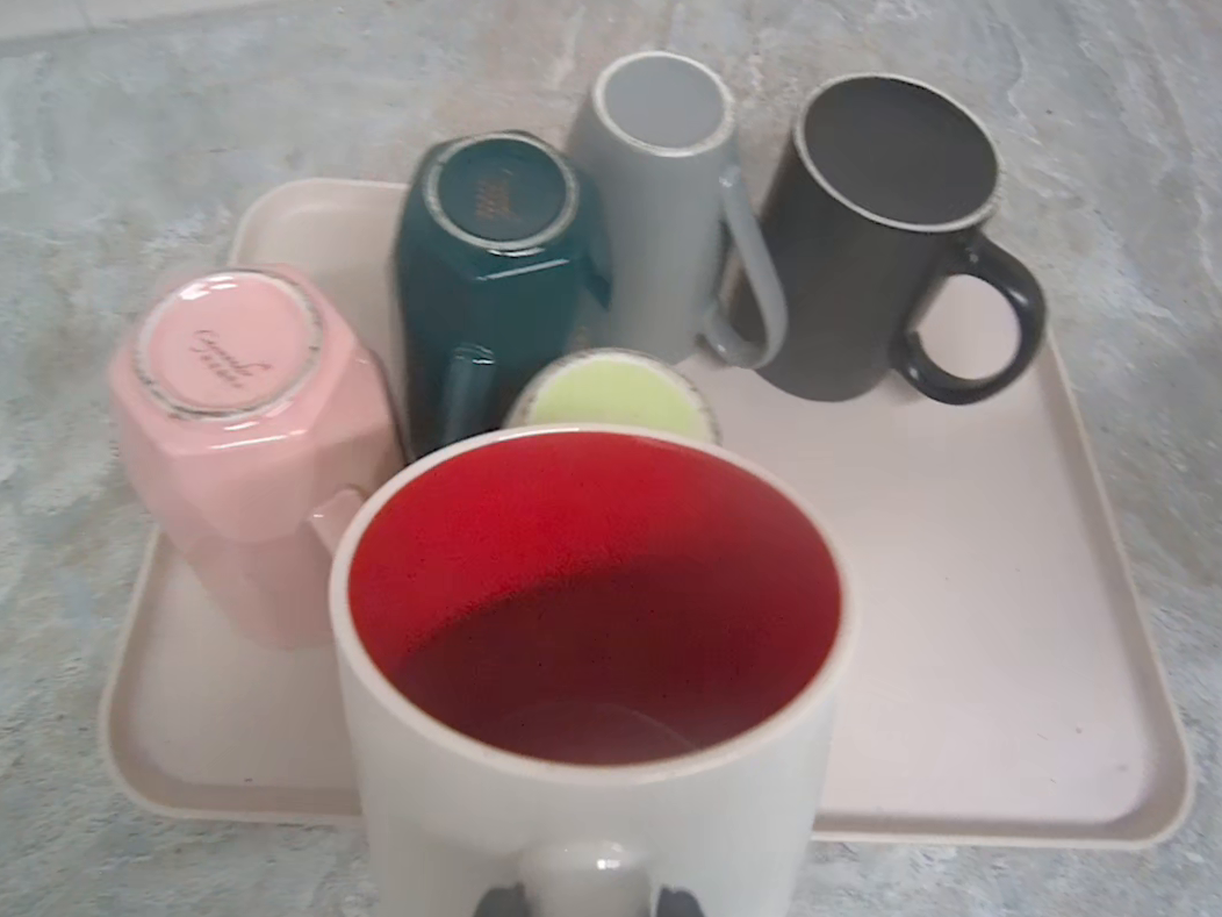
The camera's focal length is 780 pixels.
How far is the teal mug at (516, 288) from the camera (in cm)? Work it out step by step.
Actual size ≈ 6.8 cm
Edge pixels: (398, 300), (610, 279)
Size in the image = √((610 - 398)² + (300 - 279)²) = 213 px
Depth = focal length · actual size / size in the image = 780 · 6.8 / 213 = 24.9 cm
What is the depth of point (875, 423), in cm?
35.2
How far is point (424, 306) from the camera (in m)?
0.244
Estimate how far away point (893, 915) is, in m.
0.262
